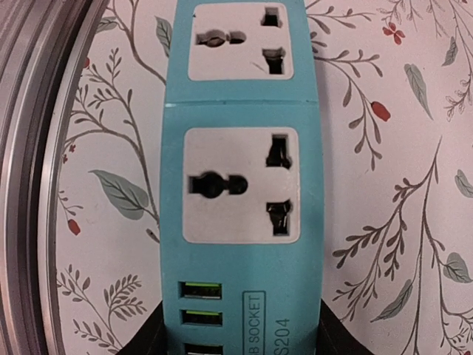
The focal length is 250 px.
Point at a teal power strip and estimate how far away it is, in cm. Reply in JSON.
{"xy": [242, 166], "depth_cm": 7.4}
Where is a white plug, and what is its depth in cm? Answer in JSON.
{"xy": [240, 41], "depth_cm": 8.2}
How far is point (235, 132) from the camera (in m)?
0.07
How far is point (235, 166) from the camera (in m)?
0.07
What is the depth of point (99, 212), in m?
0.10
